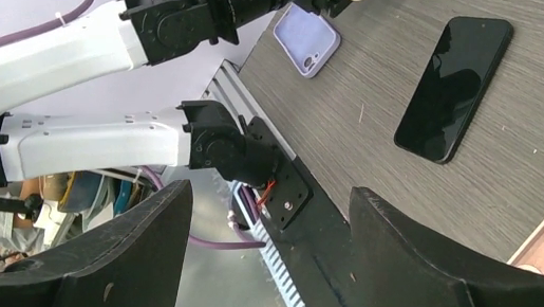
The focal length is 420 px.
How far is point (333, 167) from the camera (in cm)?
50.7
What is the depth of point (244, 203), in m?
0.63
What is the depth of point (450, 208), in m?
0.38
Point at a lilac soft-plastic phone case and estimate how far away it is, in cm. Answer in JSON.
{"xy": [306, 36], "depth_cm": 62.0}
